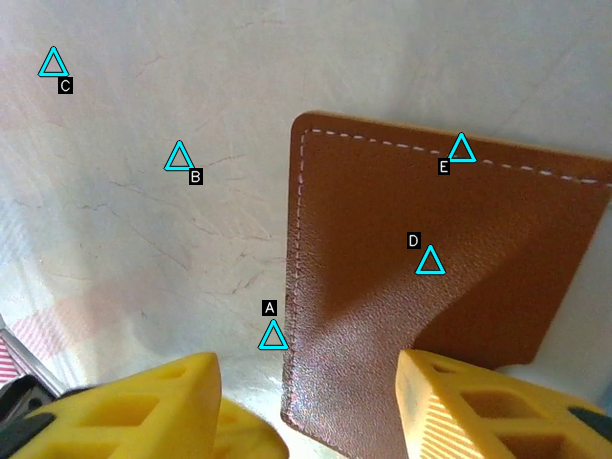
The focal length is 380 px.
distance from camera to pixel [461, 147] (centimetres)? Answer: 7.0
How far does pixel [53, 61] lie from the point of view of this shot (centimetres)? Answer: 15.9
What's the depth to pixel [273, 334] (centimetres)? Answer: 13.1
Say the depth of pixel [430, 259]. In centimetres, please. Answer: 8.2
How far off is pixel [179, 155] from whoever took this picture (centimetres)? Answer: 12.8
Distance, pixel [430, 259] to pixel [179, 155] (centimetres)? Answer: 9.0
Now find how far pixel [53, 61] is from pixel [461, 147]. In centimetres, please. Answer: 17.2
